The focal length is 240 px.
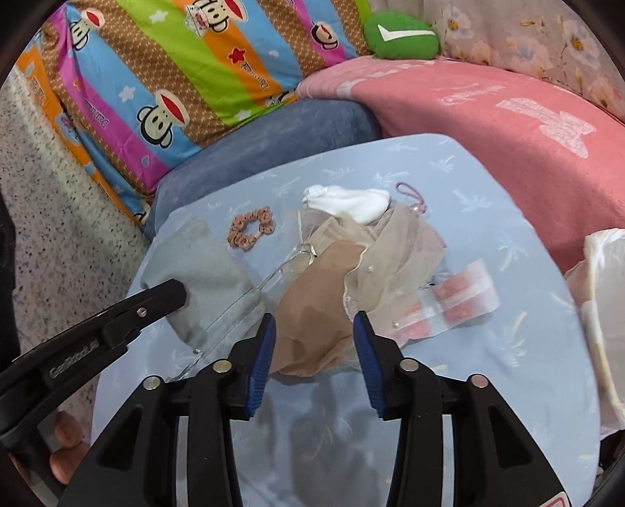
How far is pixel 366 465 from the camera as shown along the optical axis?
127 millimetres

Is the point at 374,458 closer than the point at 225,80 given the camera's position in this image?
Yes

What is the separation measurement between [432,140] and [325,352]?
389 millimetres

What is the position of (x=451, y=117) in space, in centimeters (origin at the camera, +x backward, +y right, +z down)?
(-35.0, 26.4, -27.9)

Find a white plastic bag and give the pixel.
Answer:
(602, 304)

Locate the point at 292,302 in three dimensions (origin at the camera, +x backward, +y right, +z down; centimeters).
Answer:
(-16.4, -1.5, 2.8)

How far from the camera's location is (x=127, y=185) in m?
0.679

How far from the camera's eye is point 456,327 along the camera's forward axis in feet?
0.556

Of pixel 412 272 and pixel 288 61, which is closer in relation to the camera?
pixel 412 272

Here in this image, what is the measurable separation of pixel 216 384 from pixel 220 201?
0.440m

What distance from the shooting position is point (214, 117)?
2.395ft

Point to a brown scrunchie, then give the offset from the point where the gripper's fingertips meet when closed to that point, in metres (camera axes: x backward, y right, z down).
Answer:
(252, 228), offset (-0.210, -0.090, -0.085)

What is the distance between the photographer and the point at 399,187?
0.966ft

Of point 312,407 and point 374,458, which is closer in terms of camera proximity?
point 374,458

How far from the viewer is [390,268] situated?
17.2 centimetres

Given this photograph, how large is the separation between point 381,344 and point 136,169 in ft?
3.182

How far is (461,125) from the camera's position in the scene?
0.339 meters

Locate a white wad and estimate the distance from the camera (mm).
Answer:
[348, 203], 236 mm

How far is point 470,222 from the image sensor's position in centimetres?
22.5

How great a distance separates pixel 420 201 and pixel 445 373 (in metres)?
0.200
